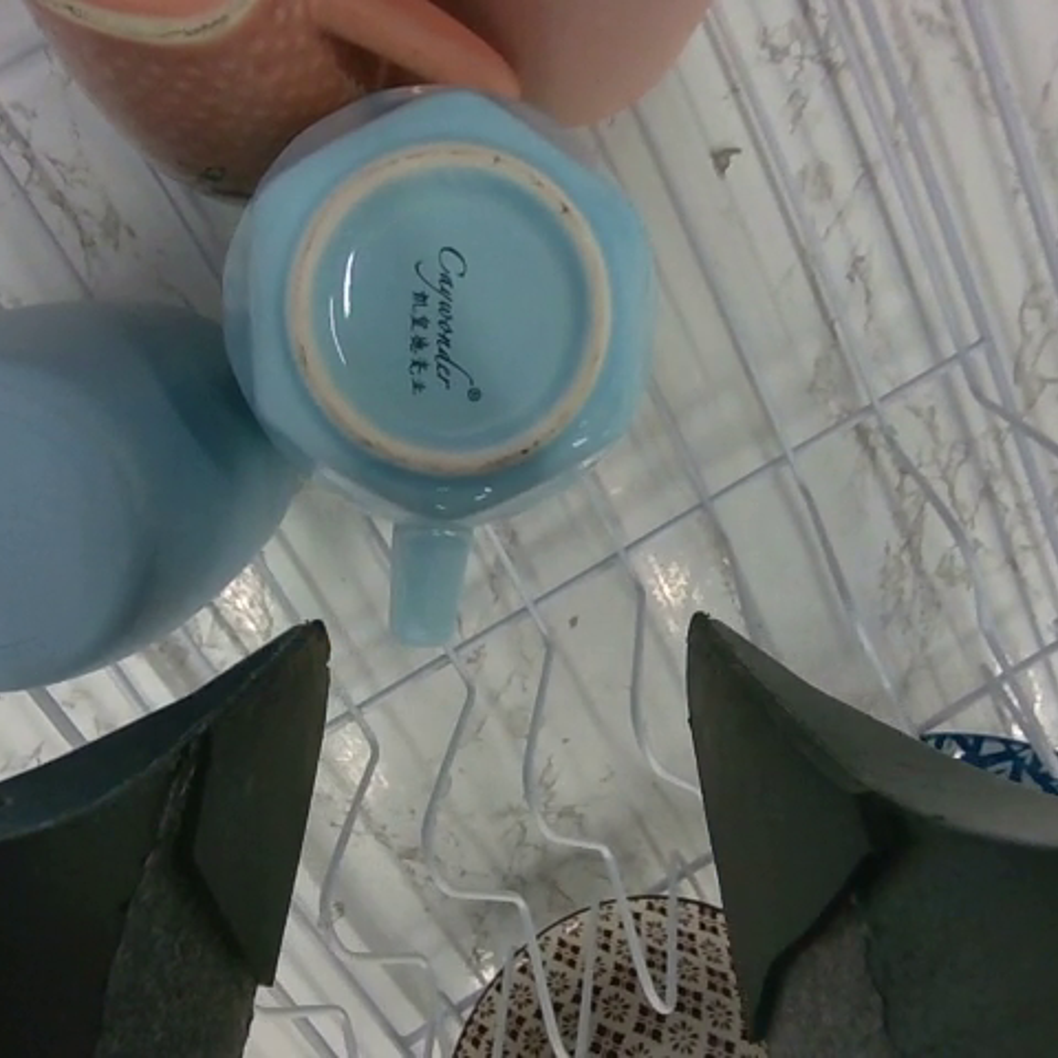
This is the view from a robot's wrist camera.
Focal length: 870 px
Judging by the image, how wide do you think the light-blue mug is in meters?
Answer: Just about 0.062 m.
